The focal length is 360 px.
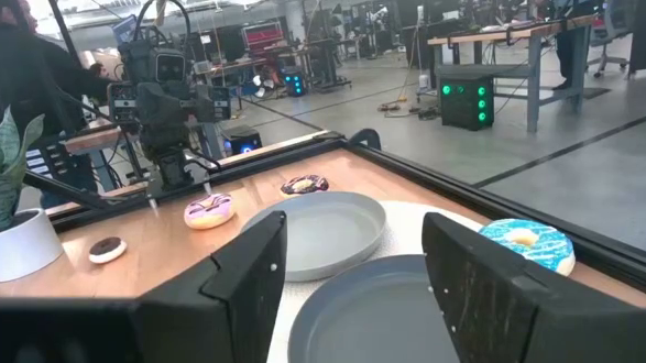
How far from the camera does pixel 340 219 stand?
495 millimetres

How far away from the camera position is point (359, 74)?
5.082 metres

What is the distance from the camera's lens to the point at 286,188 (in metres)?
0.644

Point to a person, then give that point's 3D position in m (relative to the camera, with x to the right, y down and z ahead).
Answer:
(22,69), at (-1.458, -0.542, 1.686)

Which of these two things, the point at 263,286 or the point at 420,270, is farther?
the point at 420,270

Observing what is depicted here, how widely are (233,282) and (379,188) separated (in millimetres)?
520

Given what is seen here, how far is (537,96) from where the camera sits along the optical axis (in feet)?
9.600

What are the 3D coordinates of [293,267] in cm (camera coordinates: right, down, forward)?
(-3.4, 9.8, 40.9)

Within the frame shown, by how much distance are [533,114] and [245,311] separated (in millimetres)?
3457

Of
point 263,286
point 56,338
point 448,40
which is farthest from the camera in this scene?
point 448,40

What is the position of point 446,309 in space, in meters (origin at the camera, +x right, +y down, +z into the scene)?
(0.031, 0.032, 0.091)

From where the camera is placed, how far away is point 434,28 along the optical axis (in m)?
3.824

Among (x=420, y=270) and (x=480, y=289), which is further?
(x=420, y=270)

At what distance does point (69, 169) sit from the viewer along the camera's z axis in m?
1.759

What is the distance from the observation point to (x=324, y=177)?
0.668 metres

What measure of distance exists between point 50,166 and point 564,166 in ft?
9.708

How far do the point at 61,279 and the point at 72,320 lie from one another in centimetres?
57.3

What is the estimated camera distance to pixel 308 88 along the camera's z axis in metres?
5.053
